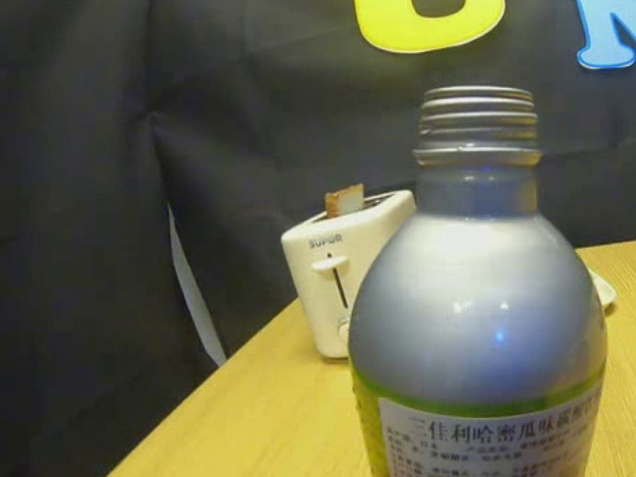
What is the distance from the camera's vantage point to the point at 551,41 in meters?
0.667

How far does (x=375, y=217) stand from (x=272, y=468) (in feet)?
0.906

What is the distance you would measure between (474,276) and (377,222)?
355mm

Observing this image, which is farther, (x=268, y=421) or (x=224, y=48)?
(x=224, y=48)

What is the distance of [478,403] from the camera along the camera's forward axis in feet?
0.250

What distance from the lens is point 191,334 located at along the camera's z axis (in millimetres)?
886

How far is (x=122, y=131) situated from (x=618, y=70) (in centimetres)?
94.2

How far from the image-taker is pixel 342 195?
523mm

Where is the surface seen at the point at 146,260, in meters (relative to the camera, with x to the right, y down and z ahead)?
(-0.338, 0.032, 0.833)

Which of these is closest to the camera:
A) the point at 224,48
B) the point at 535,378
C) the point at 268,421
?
the point at 535,378

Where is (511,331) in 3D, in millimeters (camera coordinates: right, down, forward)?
(36, 20, 76)

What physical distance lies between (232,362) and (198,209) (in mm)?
455

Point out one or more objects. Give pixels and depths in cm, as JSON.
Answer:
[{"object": "white toaster", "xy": [338, 263], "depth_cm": 43.6}, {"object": "white label", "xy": [484, 474], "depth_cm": 7.9}]

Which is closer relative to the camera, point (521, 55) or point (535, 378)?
point (535, 378)

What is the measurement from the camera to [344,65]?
788 mm

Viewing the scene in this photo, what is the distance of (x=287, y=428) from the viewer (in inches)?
14.97

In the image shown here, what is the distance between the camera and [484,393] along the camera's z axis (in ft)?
0.248

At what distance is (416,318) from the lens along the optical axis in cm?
8.4
